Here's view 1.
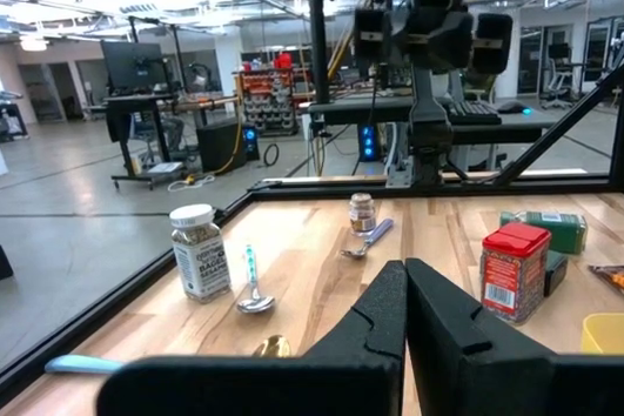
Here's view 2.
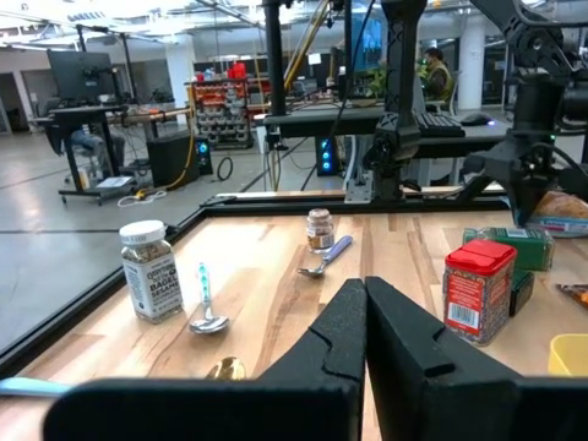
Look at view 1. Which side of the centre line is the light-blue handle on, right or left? left
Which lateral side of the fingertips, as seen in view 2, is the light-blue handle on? left
